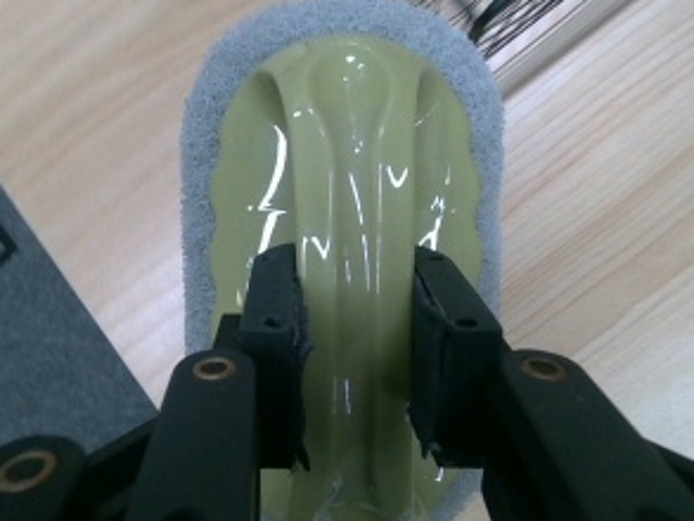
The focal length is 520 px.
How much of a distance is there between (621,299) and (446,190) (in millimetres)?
164

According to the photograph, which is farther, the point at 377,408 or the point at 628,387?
the point at 628,387

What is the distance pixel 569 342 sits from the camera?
242mm

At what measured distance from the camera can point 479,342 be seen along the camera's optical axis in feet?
0.259

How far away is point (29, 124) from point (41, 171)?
0.087ft

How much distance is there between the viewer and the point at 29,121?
254mm

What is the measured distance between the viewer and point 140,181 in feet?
0.816

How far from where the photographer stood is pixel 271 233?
0.110 metres

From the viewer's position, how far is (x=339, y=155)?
0.091 meters

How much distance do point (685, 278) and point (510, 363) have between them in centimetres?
20.6

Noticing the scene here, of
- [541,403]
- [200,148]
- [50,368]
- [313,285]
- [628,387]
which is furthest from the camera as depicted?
[50,368]

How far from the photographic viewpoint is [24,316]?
88.4cm

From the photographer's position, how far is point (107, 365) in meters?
0.882

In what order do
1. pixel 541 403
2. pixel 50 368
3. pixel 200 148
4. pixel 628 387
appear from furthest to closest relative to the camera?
pixel 50 368, pixel 628 387, pixel 200 148, pixel 541 403

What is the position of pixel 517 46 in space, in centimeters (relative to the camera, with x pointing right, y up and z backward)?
(7.8, 9.9, -24.5)

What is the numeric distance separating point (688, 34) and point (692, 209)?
0.078 meters

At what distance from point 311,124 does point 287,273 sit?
0.027 metres

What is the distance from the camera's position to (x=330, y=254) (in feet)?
0.297

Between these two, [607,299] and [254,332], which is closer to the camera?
[254,332]

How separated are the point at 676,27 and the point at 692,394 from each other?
0.534ft

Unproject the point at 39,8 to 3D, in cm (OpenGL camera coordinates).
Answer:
(-16.3, 13.4, -25.6)

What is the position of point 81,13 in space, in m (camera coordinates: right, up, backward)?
(-0.139, 0.130, -0.254)

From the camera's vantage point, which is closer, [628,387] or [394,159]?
[394,159]
